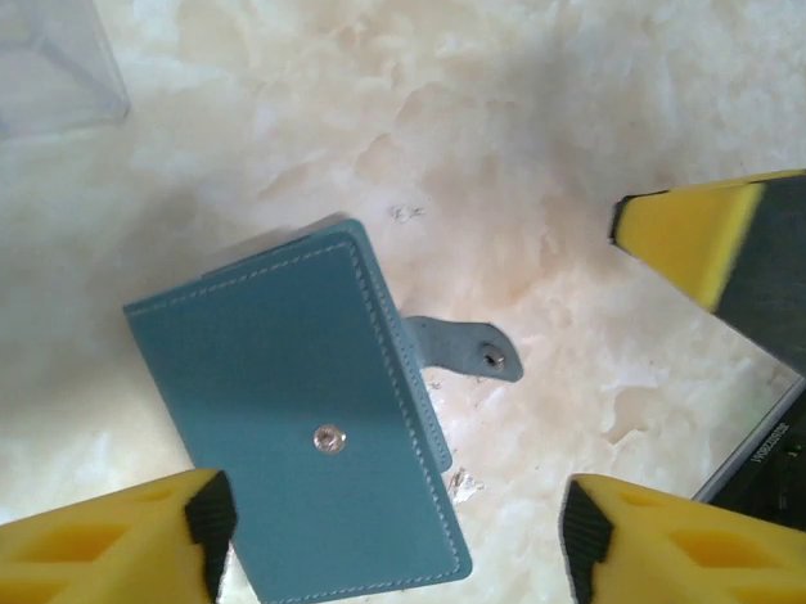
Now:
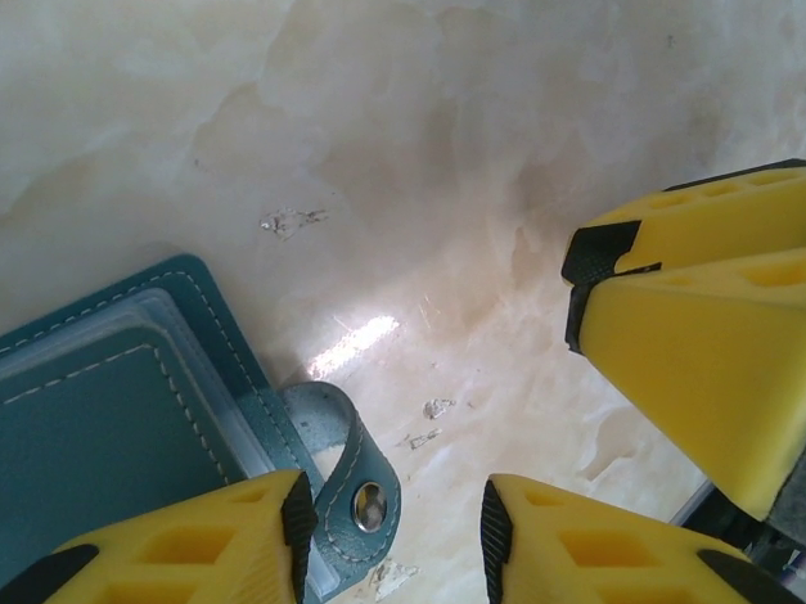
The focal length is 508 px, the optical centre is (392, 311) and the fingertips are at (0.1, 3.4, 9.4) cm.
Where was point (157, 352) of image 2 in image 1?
[353, 249]
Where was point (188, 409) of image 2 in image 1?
[366, 290]
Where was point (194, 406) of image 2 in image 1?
[370, 289]
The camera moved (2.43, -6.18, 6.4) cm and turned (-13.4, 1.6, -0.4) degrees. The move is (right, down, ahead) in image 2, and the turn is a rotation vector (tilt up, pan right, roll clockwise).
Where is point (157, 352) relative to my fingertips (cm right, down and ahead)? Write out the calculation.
In image 1: (353, 249)
Lens distortion: small
With the camera's turn undone = (353, 249) rotated by (13.4, -1.6, 0.4) degrees = (337, 122)
Disparity in y = 122 - 352 = -230 px
Pixels from centre = 122 - 311 = -189 px
Depth = (focal length * move down - pixels from centre * move ahead) / disparity = (508 * (-6.18) - (-189) * 6.4) / (-230) = (-3139.44 - (-1209.6)) / (-230) = -1929.84 / (-230) = 8.4 cm
Right of the camera = (x - centre x) * depth / focal length = (157 - 392) * 8.4 / 508 = -3.9 cm
Down from the camera = (y - centre y) * depth / focal length = (352 - 311) * 8.4 / 508 = 0.7 cm
From the fingertips = (right, down, depth) - fingertips = (-3.9, 0.7, 8.4) - (0.1, 3.4, 9.4) = (-4.0, -2.7, -1.0) cm
Would closing now pinch that exact spot? no
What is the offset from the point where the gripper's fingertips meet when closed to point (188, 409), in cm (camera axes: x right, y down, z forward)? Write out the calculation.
In image 1: (366, 290)
Lens distortion: small
With the camera's turn undone = (366, 290) rotated by (13.4, -1.6, 0.4) degrees = (351, 167)
Disparity in y = 167 - 409 = -242 px
Pixels from centre = 167 - 311 = -144 px
Depth = (focal length * move down - pixels from centre * move ahead) / disparity = (508 * (-6.18) - (-144) * 6.4) / (-242) = (-3139.44 - (-921.6)) / (-242) = -2217.84 / (-242) = 9.2 cm
Right of the camera = (x - centre x) * depth / focal length = (188 - 392) * 9.2 / 508 = -3.7 cm
Down from the camera = (y - centre y) * depth / focal length = (409 - 311) * 9.2 / 508 = 1.8 cm
From the fingertips = (right, down, depth) - fingertips = (-3.7, 1.8, 9.2) - (0.1, 3.4, 9.4) = (-3.8, -1.6, -0.2) cm
Would closing now pinch that exact spot? maybe
